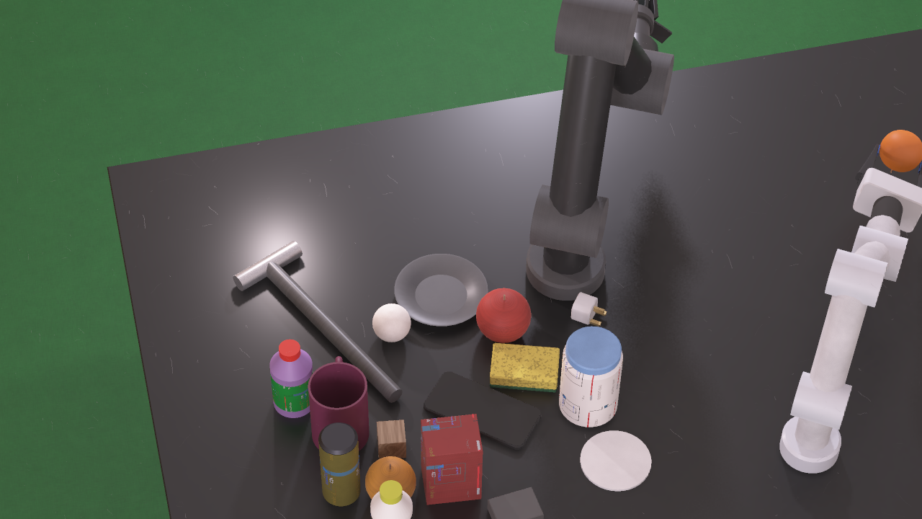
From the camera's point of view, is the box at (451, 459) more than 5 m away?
No.
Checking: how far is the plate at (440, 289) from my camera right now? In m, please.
3.0 m, roughly.
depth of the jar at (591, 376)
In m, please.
2.7 m or so.
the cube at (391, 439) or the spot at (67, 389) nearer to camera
The cube at (391, 439) is in front.
